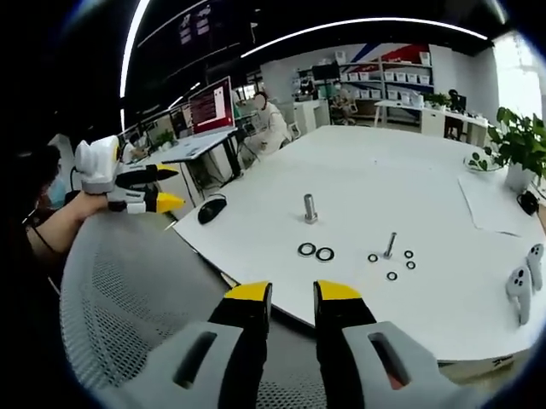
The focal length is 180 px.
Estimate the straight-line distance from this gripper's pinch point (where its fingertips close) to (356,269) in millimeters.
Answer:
205

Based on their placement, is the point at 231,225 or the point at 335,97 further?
the point at 335,97

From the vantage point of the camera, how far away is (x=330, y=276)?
289mm

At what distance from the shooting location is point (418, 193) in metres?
0.411

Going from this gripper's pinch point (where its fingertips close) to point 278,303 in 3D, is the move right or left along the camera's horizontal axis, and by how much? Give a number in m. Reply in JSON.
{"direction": "left", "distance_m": 0.023}

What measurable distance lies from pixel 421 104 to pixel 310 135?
9.175 feet

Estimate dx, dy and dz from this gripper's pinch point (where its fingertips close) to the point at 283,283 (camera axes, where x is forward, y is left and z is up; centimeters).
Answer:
(17.1, 1.5, -8.8)

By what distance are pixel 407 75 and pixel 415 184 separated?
543.0 centimetres

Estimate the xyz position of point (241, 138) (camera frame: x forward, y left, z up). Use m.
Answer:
(2.897, 0.771, 1.109)

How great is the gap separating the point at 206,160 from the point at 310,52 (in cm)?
548.1

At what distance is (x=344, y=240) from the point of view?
0.348 metres

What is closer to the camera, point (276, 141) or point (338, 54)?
point (276, 141)

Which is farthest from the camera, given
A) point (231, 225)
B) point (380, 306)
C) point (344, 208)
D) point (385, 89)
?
point (385, 89)

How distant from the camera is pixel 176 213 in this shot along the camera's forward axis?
79.71 inches

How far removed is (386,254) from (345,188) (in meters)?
0.254

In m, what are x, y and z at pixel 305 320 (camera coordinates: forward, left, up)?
(0.232, -0.030, -0.180)

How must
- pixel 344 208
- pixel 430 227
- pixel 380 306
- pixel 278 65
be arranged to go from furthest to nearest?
pixel 278 65 → pixel 344 208 → pixel 430 227 → pixel 380 306

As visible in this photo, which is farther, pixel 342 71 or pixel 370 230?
pixel 342 71

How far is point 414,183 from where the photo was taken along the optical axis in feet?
1.483

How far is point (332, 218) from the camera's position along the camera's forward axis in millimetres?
411

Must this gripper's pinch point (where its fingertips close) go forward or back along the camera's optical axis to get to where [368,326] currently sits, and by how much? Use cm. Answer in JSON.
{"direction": "back", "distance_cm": 7.5}

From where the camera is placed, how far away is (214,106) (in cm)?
71.5

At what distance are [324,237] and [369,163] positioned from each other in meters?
0.402

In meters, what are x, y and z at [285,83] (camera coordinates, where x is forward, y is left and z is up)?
(5.547, 0.020, 4.341)

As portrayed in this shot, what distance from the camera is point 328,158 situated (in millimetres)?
702

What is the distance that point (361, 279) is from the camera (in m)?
0.269

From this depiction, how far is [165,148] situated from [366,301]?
3.553m
